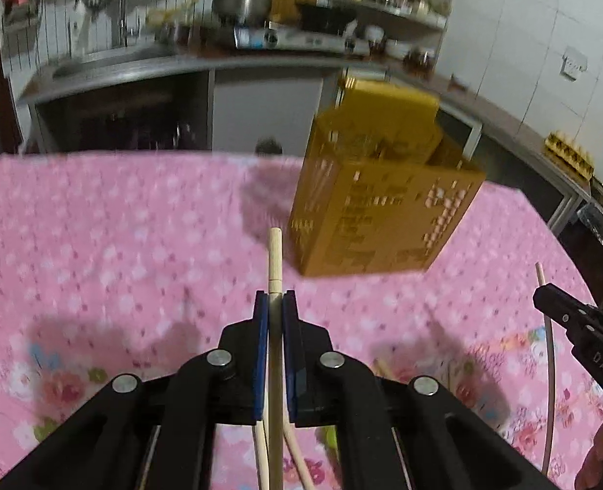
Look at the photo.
- What's the z-distance of pixel (x=494, y=267) from the camera? I need it in centimeters. Tell me briefly.
- By my estimate, pixel (x=494, y=267) is 35.2 centimeters from the camera.
- Estimate the distance that separates pixel (x=116, y=130) and pixel (x=420, y=307). I need it in centimeters. Tell me briefly.
- Between pixel (x=116, y=130) and pixel (x=420, y=307), the distance is 123.5 centimeters.
- I need the actual distance from pixel (x=494, y=267) to pixel (x=105, y=4), not the on-screen one. I need it in centimeters. Answer in a sentence.
- Pixel (x=105, y=4) lies at a distance from pixel (x=494, y=267) of about 151.4 centimeters.
- With pixel (x=243, y=461) as zero, what's the depth of pixel (x=116, y=130)? I need it in centimeters. Answer in a sentence.
- The distance from the camera to pixel (x=116, y=130) exceeds that to pixel (x=243, y=461) by 83.2 centimeters.
